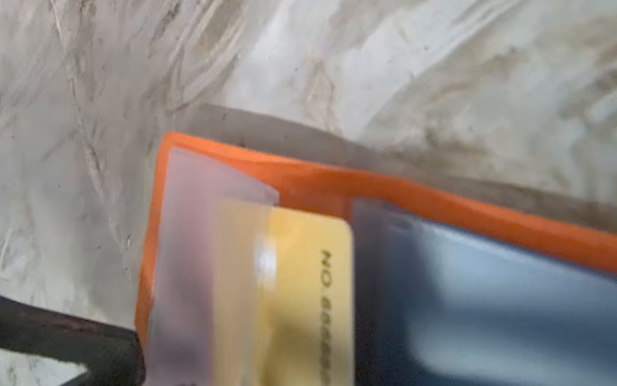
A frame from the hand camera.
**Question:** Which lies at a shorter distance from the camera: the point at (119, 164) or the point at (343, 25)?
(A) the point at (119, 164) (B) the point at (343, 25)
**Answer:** B

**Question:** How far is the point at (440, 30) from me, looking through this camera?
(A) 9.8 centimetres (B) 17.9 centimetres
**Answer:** A

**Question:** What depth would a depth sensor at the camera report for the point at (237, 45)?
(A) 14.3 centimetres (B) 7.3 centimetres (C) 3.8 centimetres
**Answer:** A

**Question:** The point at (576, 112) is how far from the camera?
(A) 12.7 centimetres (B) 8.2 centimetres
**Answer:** B

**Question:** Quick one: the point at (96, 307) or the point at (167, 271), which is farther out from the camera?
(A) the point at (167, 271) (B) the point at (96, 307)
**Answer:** B

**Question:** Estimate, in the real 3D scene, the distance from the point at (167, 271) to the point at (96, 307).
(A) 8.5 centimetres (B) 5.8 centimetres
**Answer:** A

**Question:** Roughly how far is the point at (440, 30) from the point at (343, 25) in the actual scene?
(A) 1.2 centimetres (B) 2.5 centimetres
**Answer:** B

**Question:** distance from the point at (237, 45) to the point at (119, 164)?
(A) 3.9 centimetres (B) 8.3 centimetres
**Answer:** B

